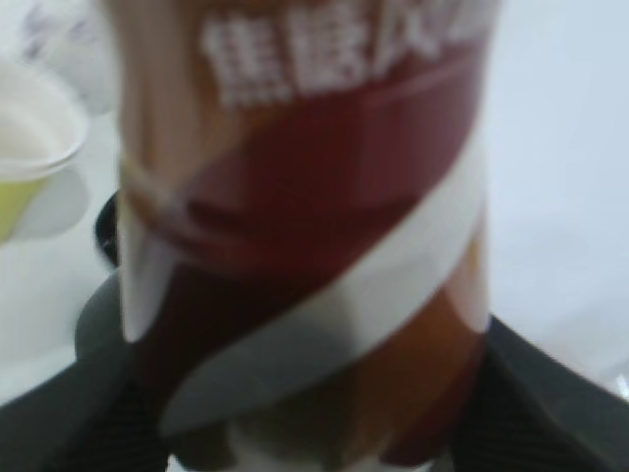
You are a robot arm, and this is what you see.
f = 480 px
The distance between the lens and the surface at column 587, row 438 is 6 centimetres.
In this image, the depth of the surface at column 552, row 403 is roughly 7 centimetres.
distance from the surface at column 56, row 371 to the surface at column 4, row 335 is roughly 3 centimetres
The distance from the camera to the surface at column 56, row 371 is 24 centimetres.
The depth of the surface at column 4, row 335 is 24 centimetres.
A straight line from the surface at column 97, row 169 to the surface at column 552, row 403 would be 35 centimetres long.
